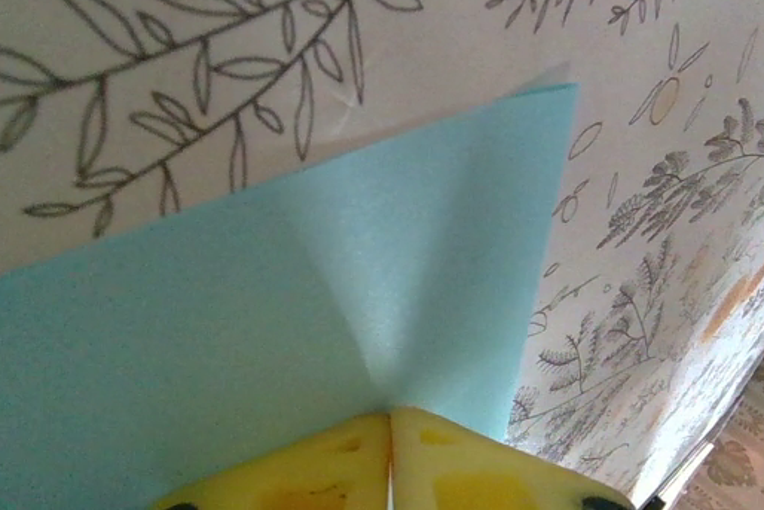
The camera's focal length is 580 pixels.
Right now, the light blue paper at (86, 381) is 5.4 centimeters from the gripper tips.
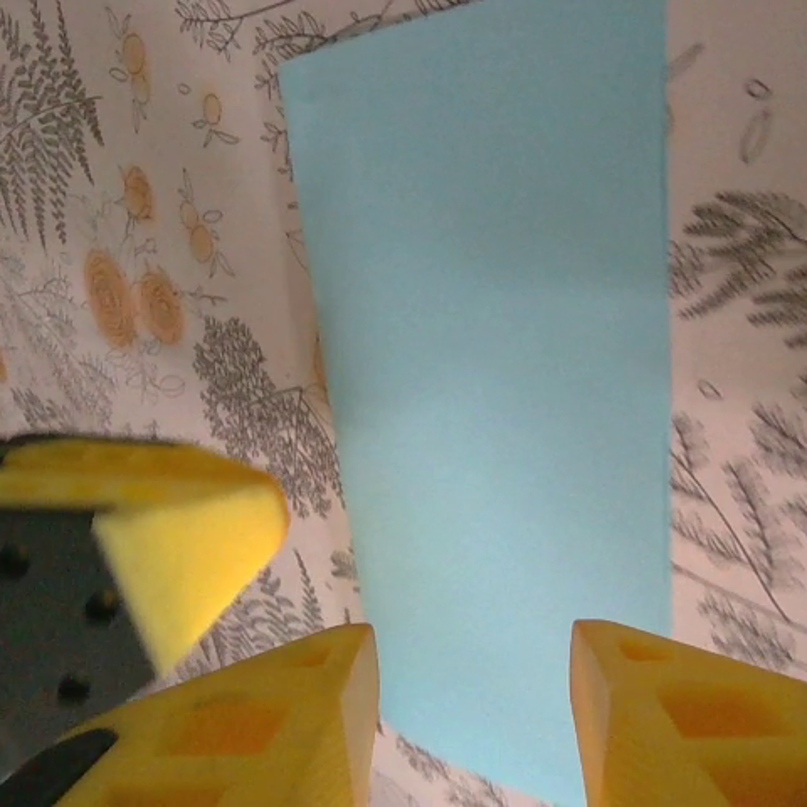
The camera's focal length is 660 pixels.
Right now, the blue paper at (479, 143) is 9.9 centimeters from the gripper tips.
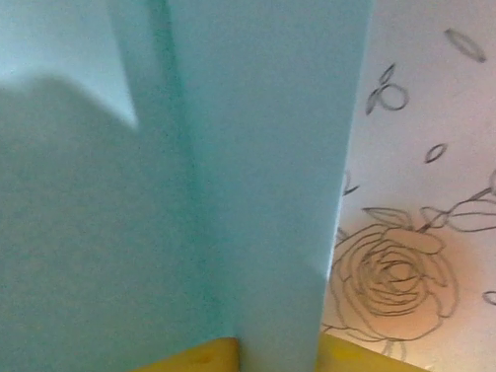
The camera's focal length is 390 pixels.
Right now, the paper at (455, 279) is 4.5 centimeters from the gripper tips.
